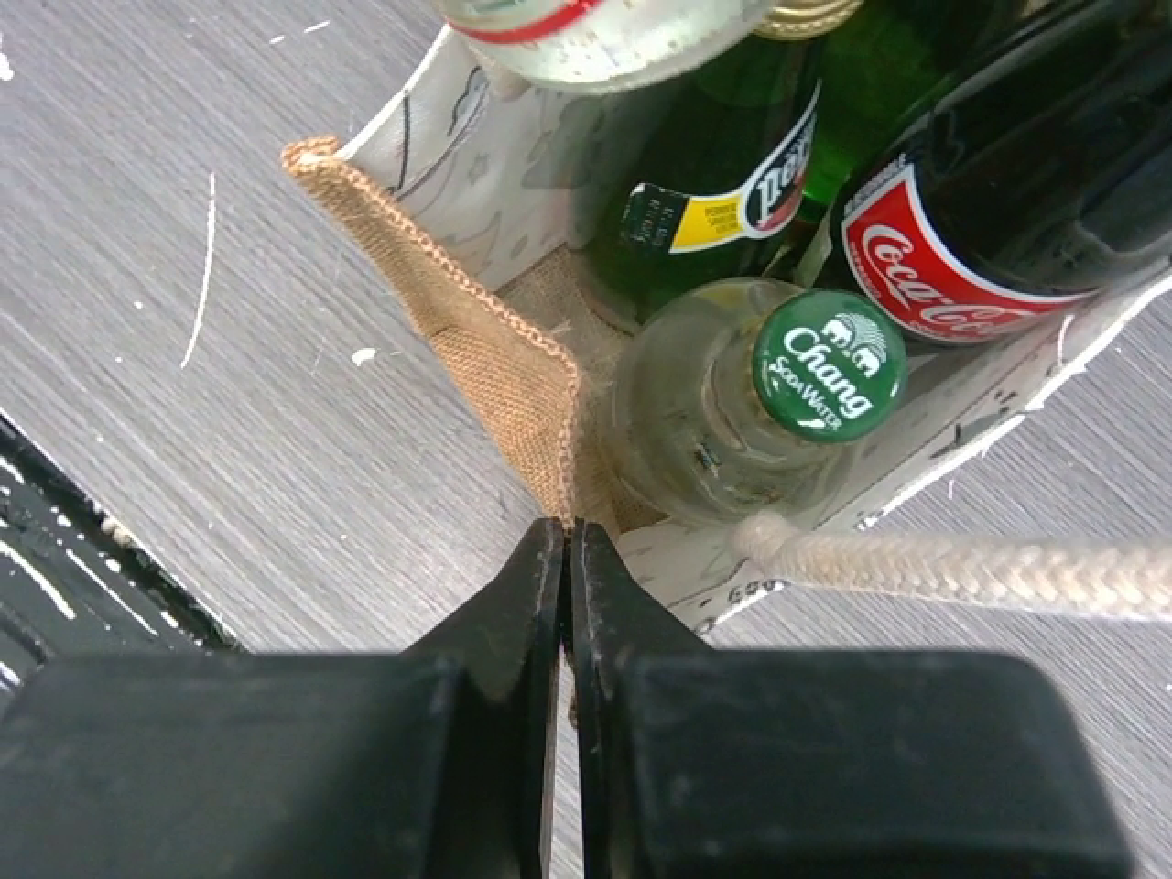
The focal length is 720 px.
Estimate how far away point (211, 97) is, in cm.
29.4
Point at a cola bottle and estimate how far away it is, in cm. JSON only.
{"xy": [1019, 200], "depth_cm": 13.7}
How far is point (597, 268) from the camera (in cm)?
23.3
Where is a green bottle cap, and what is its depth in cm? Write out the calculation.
Pixel: (828, 352)
Opposite edges: (753, 366), (905, 366)
Apparent size = 905 - 753 = 152 px
Real size ≈ 2.5 cm
Distance = focal length * real size / apparent size = 720 * 2.5 / 152 = 11.8 cm
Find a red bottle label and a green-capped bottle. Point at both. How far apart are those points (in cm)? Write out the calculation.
Red bottle label: pixel (901, 264), depth ≈ 16.9 cm
Green-capped bottle: pixel (755, 376), depth ≈ 12.6 cm
Offset in the image plane ≈ 5.5 cm
Depth offset = 16.9 - 12.6 = 4.3 cm
Straight-line distance = sqrt(offset in the image plane^2 + depth offset^2) = sqrt(5.5^2 + 4.3^2) = 7.0 cm
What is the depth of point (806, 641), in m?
0.289
